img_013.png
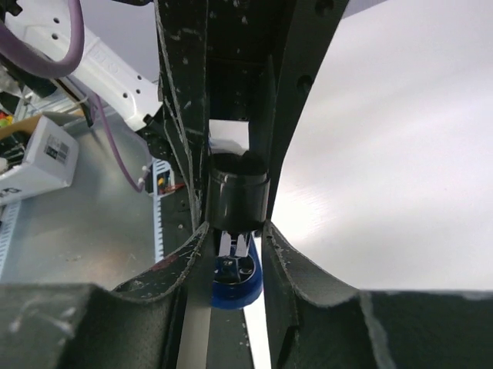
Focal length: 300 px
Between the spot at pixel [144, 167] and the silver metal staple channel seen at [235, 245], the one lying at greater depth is the spot at pixel [144, 167].
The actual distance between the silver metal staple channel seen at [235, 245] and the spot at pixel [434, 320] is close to 109 mm.
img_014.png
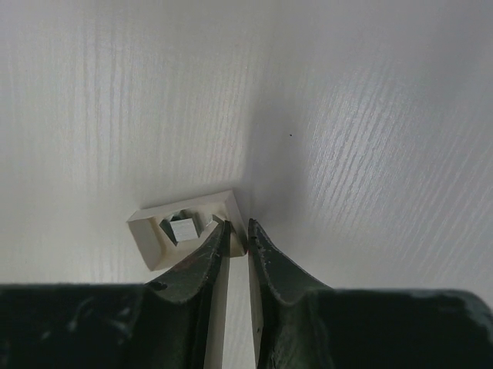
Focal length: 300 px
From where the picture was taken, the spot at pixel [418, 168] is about 132 mm away.
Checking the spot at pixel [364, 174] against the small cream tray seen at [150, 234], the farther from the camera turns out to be the small cream tray seen at [150, 234].
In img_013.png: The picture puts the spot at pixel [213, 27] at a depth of 138 mm.
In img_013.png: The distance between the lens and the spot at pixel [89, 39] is 389 mm.
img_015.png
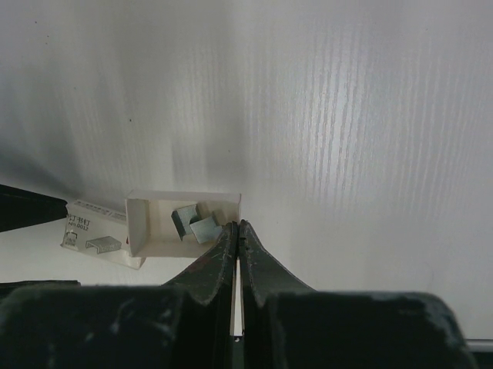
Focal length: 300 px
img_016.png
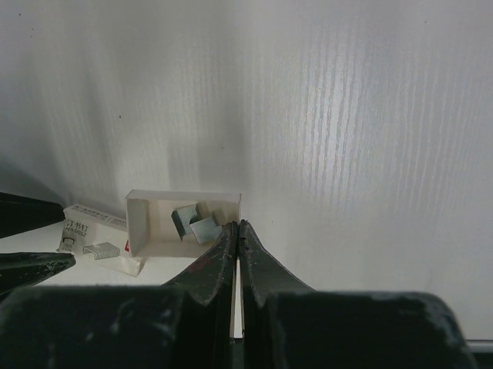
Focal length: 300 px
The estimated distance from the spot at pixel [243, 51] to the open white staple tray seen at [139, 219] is 101 mm.
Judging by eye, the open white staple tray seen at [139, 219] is 143 mm from the camera.
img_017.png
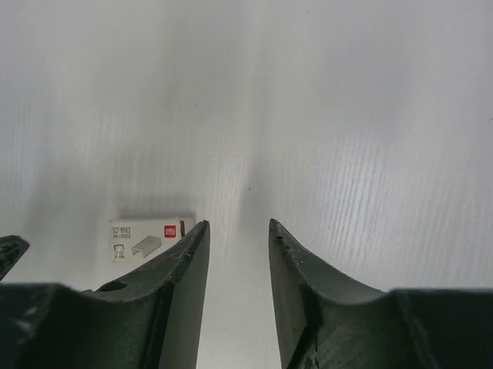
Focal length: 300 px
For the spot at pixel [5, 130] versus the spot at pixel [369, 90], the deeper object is the spot at pixel [5, 130].
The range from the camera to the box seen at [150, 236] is 212 mm.
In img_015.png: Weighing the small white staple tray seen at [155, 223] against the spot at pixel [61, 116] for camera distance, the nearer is the small white staple tray seen at [155, 223].
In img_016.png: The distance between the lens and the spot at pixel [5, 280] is 157 mm.
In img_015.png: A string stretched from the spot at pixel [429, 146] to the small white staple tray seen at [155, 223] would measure 161 mm.
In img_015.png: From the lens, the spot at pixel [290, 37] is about 159 mm away.
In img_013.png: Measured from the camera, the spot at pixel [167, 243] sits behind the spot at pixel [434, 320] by 469 mm.
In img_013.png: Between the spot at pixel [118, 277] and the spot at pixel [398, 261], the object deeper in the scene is the spot at pixel [118, 277].
